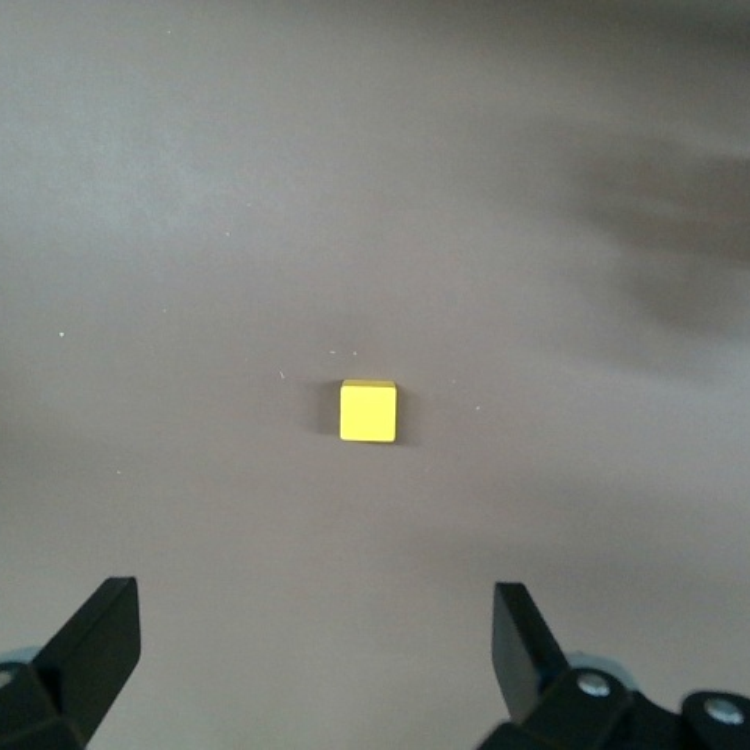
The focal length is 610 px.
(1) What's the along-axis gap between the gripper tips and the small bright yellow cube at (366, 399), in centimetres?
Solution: 37.7 cm in the pointing direction.
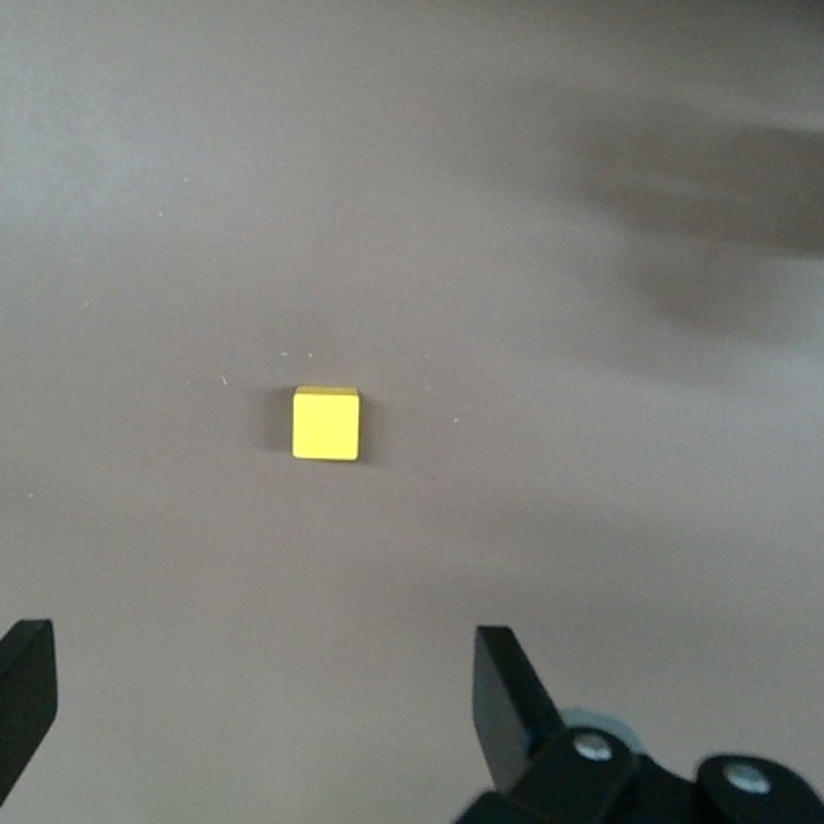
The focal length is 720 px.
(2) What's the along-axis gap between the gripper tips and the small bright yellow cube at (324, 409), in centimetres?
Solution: 37.8 cm in the pointing direction.
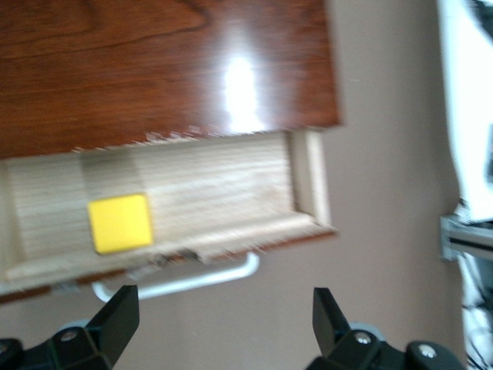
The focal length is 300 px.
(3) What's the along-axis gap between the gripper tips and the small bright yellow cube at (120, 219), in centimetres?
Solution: 14.1 cm in the pointing direction.
